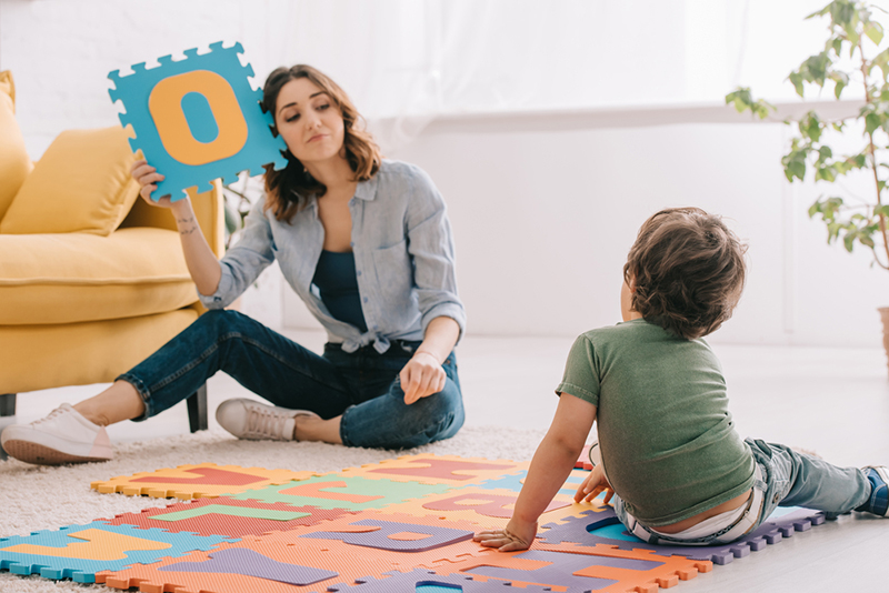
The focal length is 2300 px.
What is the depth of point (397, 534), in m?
4.712
